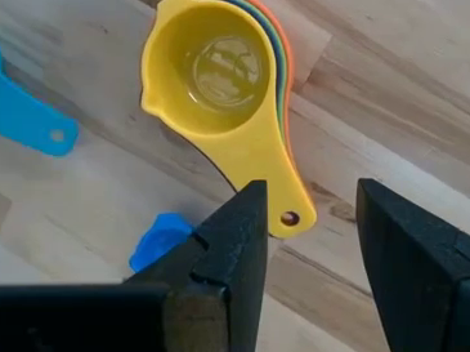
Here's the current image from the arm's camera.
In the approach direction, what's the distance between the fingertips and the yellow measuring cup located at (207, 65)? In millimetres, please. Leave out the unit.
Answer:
158
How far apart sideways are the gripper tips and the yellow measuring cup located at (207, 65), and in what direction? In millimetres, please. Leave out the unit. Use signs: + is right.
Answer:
-53
